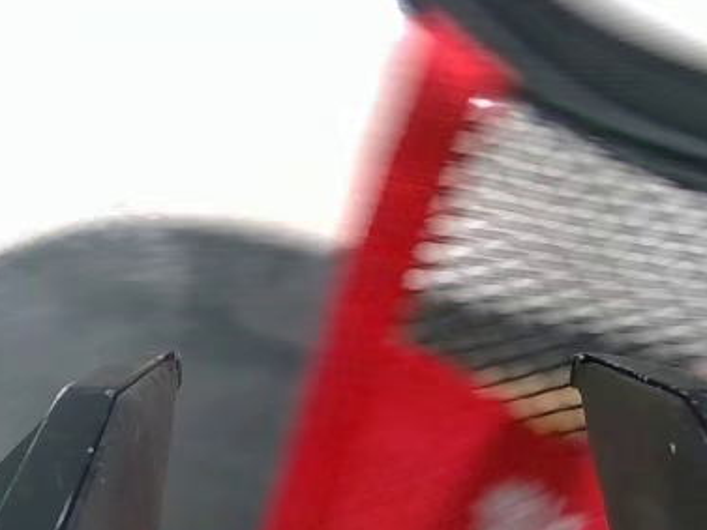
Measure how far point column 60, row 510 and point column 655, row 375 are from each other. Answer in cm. 6.8
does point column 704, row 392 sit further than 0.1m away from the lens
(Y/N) N
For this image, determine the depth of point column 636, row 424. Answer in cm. 8.9
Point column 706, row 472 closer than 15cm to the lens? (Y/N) Y
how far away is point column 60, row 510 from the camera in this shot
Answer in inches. 2.4
